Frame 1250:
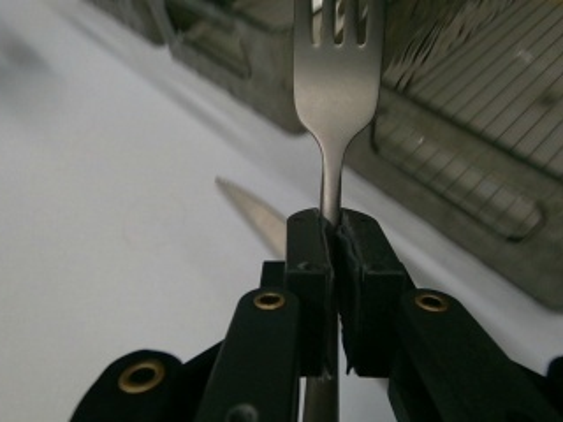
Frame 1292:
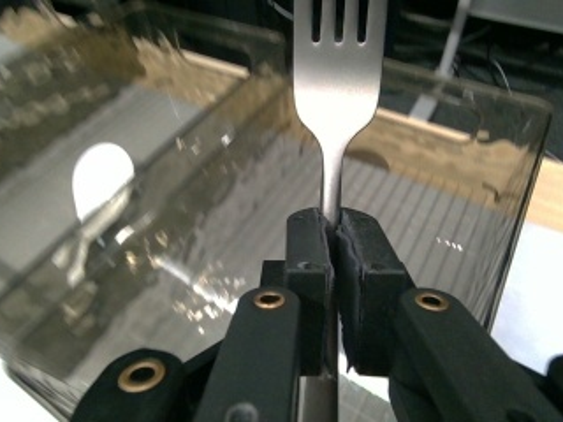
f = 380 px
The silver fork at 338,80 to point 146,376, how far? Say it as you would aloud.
Eight centimetres.
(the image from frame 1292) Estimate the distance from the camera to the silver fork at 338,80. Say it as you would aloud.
Ten centimetres.
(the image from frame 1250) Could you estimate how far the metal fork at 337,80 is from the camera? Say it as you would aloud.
Ten centimetres.
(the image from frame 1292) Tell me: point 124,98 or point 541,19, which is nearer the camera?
Point 124,98.
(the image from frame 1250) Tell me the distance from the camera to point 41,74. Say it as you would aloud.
Thirty-three centimetres.
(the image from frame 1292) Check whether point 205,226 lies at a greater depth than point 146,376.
Yes.
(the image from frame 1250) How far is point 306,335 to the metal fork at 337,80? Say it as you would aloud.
Six centimetres.
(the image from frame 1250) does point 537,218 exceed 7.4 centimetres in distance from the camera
Yes.
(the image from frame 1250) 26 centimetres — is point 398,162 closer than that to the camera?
Yes.
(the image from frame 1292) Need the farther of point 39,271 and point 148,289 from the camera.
Point 148,289.
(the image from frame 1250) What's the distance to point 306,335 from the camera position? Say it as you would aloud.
Eight centimetres.
